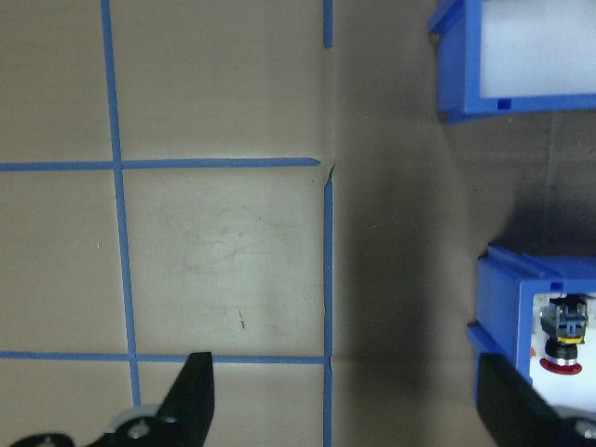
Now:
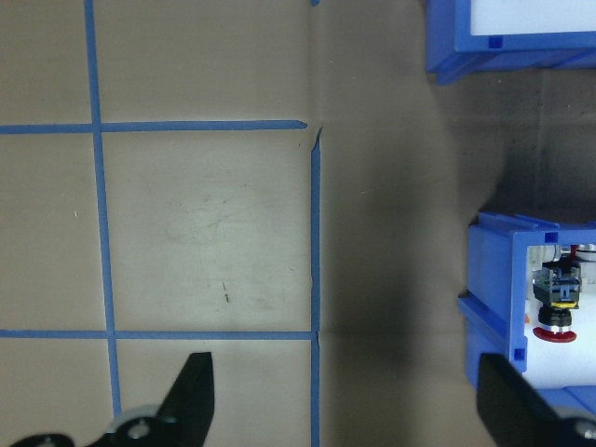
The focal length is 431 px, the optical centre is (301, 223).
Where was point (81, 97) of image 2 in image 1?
[102, 135]
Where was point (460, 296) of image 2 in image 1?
[469, 325]
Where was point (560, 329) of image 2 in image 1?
[566, 362]
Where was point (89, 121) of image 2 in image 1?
[111, 158]
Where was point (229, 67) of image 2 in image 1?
[244, 106]
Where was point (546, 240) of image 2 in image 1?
[551, 288]
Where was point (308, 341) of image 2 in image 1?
[321, 365]
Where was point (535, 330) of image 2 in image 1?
[542, 360]
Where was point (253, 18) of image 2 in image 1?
[268, 58]
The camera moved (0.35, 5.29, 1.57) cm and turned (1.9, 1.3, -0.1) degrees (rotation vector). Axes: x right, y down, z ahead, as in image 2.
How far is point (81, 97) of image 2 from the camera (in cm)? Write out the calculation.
Same point in image 1: (102, 135)
Lens distortion: small
Without the rotation = (102, 135) rotated by (-1.9, -1.3, 0.1) degrees = (91, 149)
Disparity in y = 149 - 97 = 52 px
Pixels from centre = 149 - 223 = -74 px
Depth = (focal length · move down - pixels from centre · move ahead) / disparity = (431 · 5.29 - (-74) · 1.57) / 52 = (2279.99 - (-116.18)) / 52 = 2396.17 / 52 = 46.1 cm
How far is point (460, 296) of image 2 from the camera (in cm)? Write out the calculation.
Same point in image 1: (469, 325)
Lens distortion: small
Without the rotation = (469, 325) rotated by (-1.9, -1.3, 0.1) degrees = (459, 340)
Disparity in y = 340 - 296 = 44 px
Pixels from centre = 340 - 223 = 117 px
Depth = (focal length · move down - pixels from centre · move ahead) / disparity = (431 · 5.29 - 117 · 1.57) / 44 = (2279.99 - 183.69) / 44 = 2096.3 / 44 = 47.6 cm
